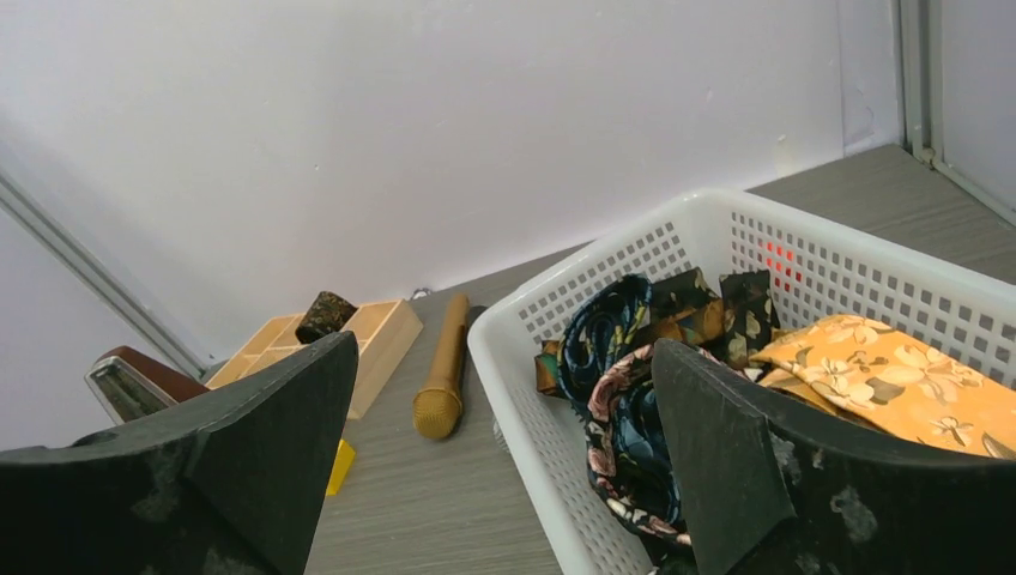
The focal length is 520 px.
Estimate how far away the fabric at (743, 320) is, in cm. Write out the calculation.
Actual size ≈ 4.0 cm
Endpoints: (724, 322), (777, 318)
Size in the image = √((777 − 724)² + (322 − 318)²) = 53 px
Depth = focal length × actual size ÷ size in the image = 520 × 4.0 ÷ 53 = 39.2 cm
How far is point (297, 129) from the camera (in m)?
0.694
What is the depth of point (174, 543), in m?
0.071
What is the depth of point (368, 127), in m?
0.679
